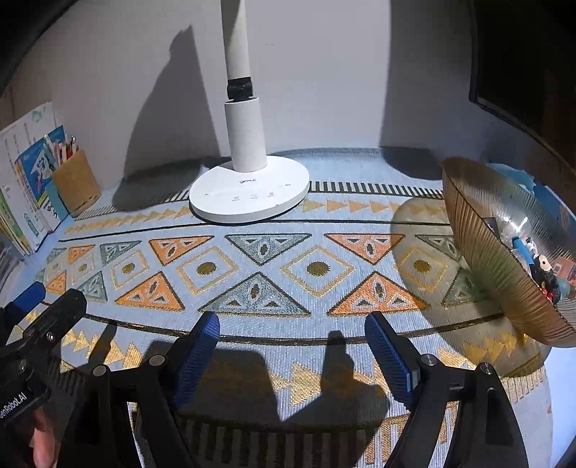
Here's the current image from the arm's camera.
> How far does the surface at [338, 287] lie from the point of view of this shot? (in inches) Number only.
6.8
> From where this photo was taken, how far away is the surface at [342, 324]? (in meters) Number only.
0.149
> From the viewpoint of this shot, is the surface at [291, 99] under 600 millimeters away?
Yes.
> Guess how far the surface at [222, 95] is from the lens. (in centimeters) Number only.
26.6
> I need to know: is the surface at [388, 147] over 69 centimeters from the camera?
No.
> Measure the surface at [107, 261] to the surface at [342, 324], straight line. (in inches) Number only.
10.6
